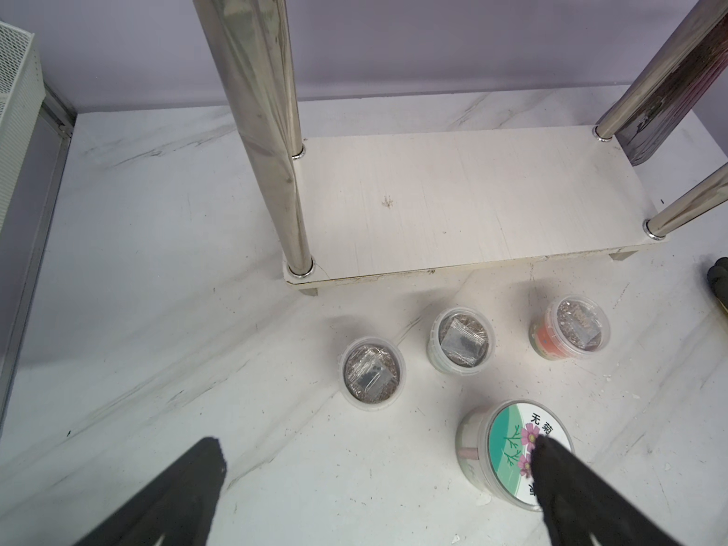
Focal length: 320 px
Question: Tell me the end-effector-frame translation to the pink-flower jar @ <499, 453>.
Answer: right by 10.4 centimetres, down by 16.6 centimetres, forward by 12.0 centimetres

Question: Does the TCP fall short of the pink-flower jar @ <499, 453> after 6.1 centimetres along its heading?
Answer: yes

